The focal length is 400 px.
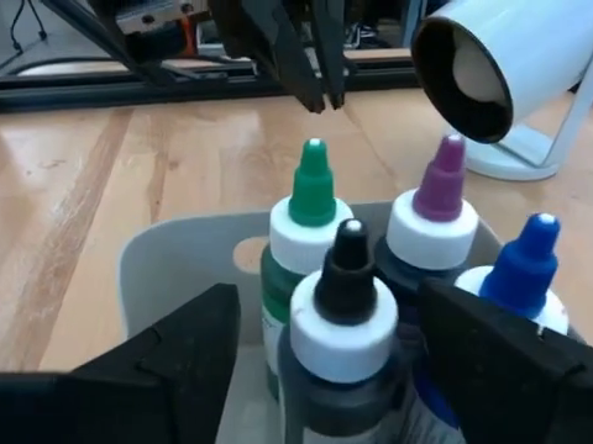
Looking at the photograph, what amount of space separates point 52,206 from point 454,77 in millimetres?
333

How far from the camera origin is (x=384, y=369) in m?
0.101

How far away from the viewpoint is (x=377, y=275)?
0.127 m

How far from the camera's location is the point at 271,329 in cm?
14.0

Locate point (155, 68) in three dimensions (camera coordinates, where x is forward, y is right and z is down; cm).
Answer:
(44.3, -15.8, -17.1)

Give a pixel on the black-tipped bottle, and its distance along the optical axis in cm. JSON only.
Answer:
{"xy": [346, 327], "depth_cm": 9.3}

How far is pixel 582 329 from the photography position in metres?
0.212

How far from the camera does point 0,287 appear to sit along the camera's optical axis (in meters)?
0.233

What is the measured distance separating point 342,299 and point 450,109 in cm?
30.2

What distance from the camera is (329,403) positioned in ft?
0.316

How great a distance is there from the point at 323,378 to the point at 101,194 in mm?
275

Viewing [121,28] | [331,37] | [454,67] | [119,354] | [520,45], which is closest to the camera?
[119,354]

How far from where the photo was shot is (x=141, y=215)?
0.291 metres

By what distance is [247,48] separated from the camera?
0.202m

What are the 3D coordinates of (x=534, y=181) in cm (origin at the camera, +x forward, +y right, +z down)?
(33.1, 19.6, -3.3)

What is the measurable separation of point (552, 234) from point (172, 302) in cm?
13.3

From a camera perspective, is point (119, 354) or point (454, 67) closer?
point (119, 354)

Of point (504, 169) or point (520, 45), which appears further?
point (504, 169)
